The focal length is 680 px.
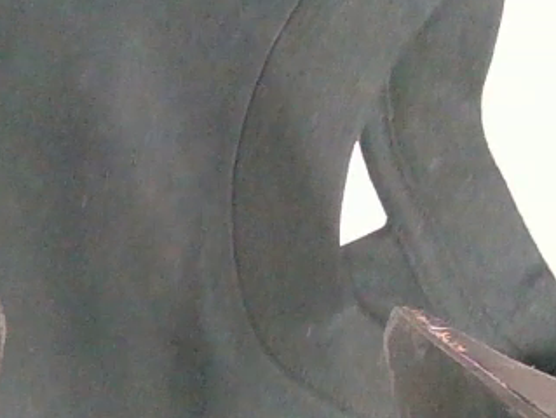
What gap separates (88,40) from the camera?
0.166m

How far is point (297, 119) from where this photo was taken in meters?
0.176

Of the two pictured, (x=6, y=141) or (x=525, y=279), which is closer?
(x=6, y=141)

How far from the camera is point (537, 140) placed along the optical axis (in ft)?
0.608

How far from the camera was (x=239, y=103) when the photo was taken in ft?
0.570

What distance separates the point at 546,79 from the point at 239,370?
11.0 centimetres

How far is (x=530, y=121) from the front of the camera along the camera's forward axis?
0.605ft

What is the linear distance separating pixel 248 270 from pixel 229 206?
1.8 centimetres

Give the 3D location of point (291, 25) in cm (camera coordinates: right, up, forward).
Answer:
(0.3, 4.5, 17.2)

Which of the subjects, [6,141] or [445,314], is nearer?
[6,141]

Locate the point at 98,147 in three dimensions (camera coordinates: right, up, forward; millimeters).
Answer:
(-46, 16, 170)

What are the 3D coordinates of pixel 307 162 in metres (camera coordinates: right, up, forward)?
(0.007, 0.012, 0.178)

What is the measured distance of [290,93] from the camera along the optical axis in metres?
0.175

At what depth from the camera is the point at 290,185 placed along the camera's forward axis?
0.179 meters

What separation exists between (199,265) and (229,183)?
23mm

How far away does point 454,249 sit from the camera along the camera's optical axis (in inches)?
7.39

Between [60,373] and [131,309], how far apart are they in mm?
27

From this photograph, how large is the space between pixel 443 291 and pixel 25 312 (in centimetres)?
11.3

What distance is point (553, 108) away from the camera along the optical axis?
185 millimetres
